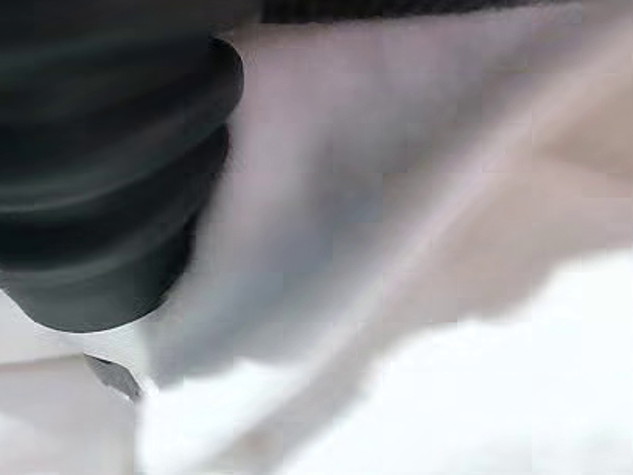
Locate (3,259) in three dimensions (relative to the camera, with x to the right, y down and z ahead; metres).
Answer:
(-0.038, 0.003, 0.060)

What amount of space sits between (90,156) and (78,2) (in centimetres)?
1.5

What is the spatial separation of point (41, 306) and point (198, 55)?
39 millimetres

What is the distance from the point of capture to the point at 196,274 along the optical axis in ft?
0.225

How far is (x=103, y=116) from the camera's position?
53mm

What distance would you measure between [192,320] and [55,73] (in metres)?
0.036

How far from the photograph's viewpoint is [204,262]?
6.8cm

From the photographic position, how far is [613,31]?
0.077m

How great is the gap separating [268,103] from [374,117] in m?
0.015

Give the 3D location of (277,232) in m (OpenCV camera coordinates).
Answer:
(-0.005, -0.001, 0.067)

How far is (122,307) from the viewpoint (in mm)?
68

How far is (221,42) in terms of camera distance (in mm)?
62

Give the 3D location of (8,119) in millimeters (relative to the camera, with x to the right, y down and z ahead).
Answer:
(-30, -12, 49)

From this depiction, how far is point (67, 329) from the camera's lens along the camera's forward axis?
0.071 metres

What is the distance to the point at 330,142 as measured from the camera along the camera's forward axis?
6.7 cm

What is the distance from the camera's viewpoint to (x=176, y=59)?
55mm
